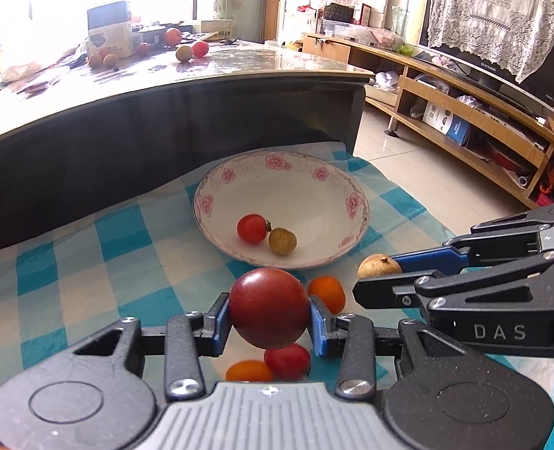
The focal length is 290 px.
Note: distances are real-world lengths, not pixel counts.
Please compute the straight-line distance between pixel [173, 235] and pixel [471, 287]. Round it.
Best guess: 27 cm.
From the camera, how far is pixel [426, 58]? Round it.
It's 126 cm away.
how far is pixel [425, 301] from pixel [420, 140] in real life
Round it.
Best guess: 142 cm.
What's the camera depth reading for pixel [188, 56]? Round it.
34 cm, roughly.
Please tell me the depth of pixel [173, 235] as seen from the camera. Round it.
Looks like 29 cm.
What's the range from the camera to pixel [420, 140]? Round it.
129 cm.
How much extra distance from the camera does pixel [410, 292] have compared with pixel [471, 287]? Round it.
Estimated 3 cm.
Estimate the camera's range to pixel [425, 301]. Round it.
Close to 11 cm.
